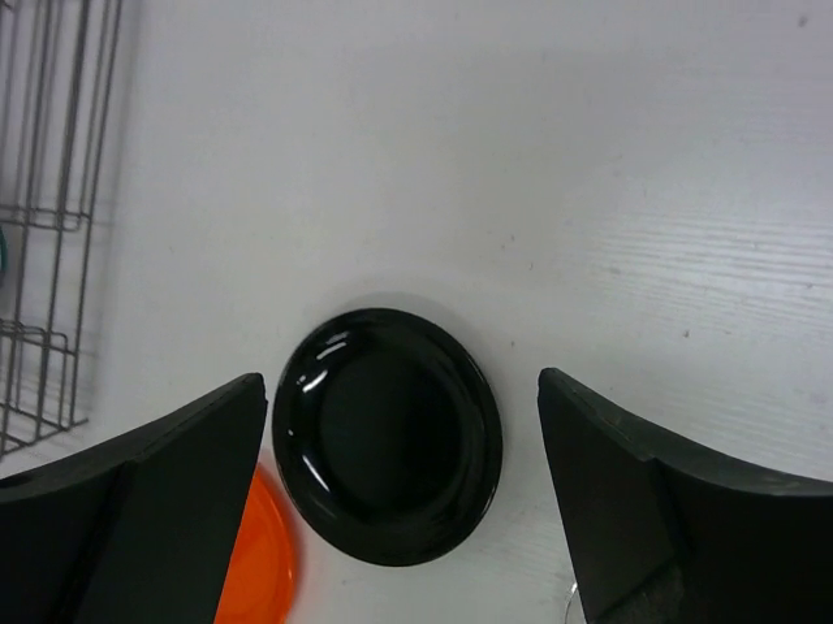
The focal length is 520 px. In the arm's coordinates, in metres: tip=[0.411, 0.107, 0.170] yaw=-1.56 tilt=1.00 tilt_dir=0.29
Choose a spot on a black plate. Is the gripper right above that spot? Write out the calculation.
Black plate: at (389, 433)
Spot straight below the gripper: (516, 366)
Gap right in the picture ≈ -0.075 m
Gap up in the picture ≈ -0.040 m
Picture right, in the arm's axes = (cos(yaw), sin(yaw)) = (cos(-1.56), sin(-1.56)) = (0.011, -1.000)
Picture up, in the arm's axes = (-sin(yaw), cos(yaw)) = (1.000, 0.011)
Move = gap right × picture right + gap up × picture up = -0.075 × (0.011, -1.000) + (-0.040) × (1.000, 0.011) = (-0.041, 0.075) m
Goal = tip + move = (0.411, 0.107) + (-0.041, 0.075) = (0.370, 0.182) m
Distance to move = √((-0.041)² + 0.075²) = 0.085 m
Lined up (within 0.02 m)? 0.085 ≥ 0.02, so no
